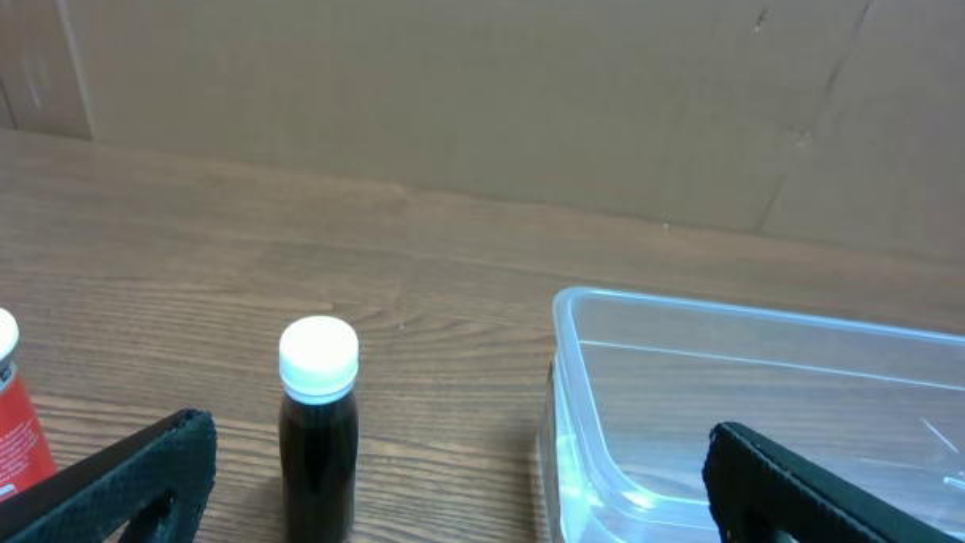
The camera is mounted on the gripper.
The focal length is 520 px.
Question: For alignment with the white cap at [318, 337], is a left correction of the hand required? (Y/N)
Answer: Y

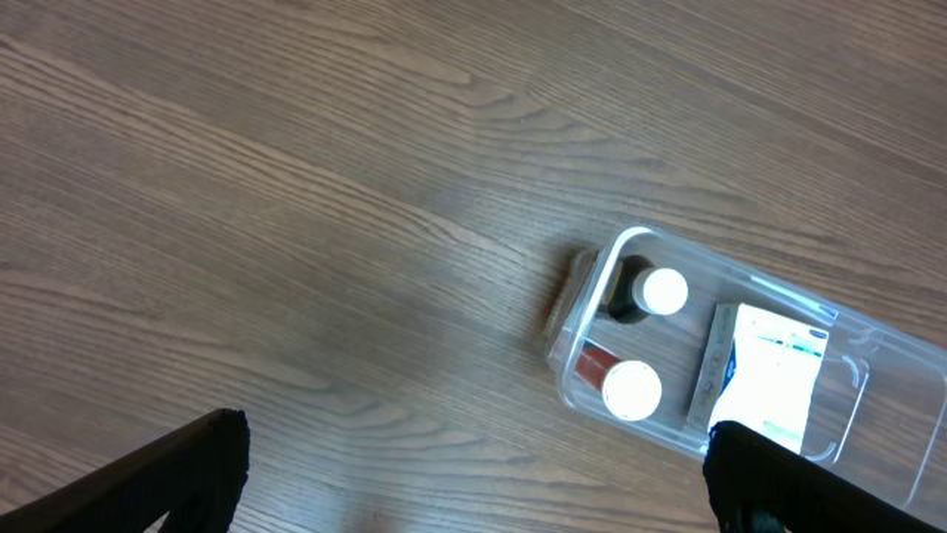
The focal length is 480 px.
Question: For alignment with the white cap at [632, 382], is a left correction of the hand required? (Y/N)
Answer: N

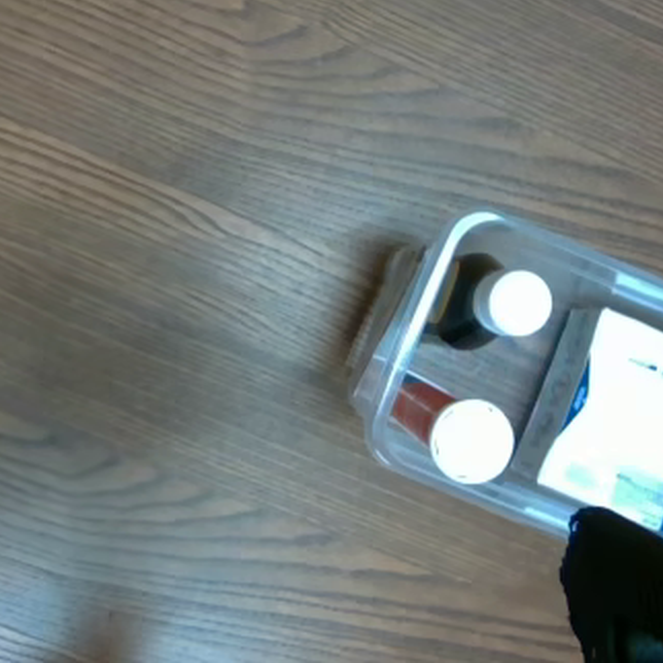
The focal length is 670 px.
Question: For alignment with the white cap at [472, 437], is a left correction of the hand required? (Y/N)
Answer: N

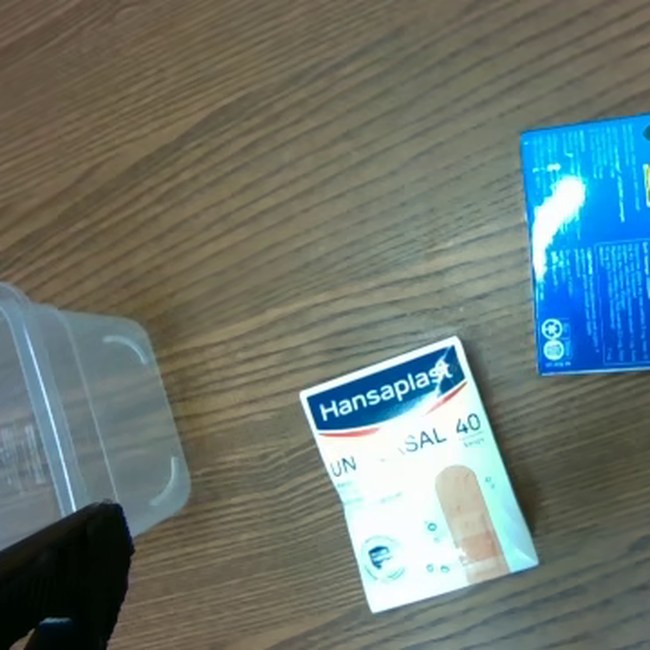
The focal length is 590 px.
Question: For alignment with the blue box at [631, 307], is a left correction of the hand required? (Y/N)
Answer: N

